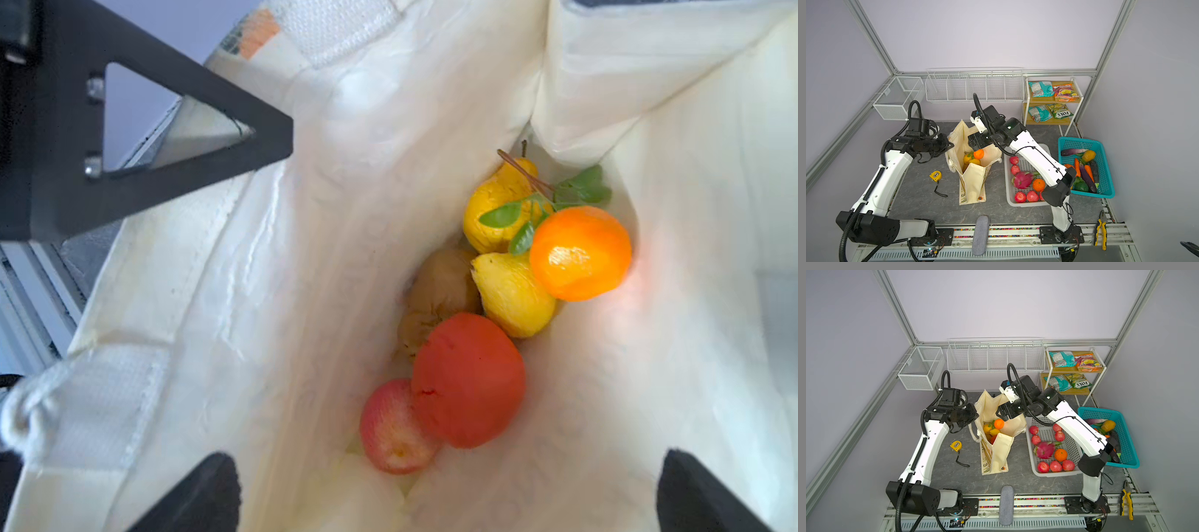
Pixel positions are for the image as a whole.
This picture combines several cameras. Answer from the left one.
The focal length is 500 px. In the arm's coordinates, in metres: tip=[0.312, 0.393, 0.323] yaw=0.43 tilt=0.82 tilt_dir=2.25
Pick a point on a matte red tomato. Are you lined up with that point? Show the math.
Matte red tomato: pixel (469, 378)
Where the gripper would land if it went straight down: (538, 405)
Gap right in the image ~ -0.041 m
Gap up in the image ~ 0.017 m
Image right, in the arm's axes = (cos(yaw), sin(yaw)) = (cos(0.43), sin(0.43)) = (0.909, 0.417)
Image up, in the arm's axes = (-sin(yaw), cos(yaw)) = (-0.417, 0.909)
Move = gap right * image right + gap up * image up = -0.041 * (0.909, 0.417) + 0.017 * (-0.417, 0.909) = (-0.044, -0.002) m
New position = tip + move = (0.312, 0.393) + (-0.044, -0.002) = (0.268, 0.391) m
Distance to move = sqrt((-0.044)**2 + (-0.002)**2) = 0.044 m
Lined up (within 0.02 m)? 0.044 >= 0.02, so no
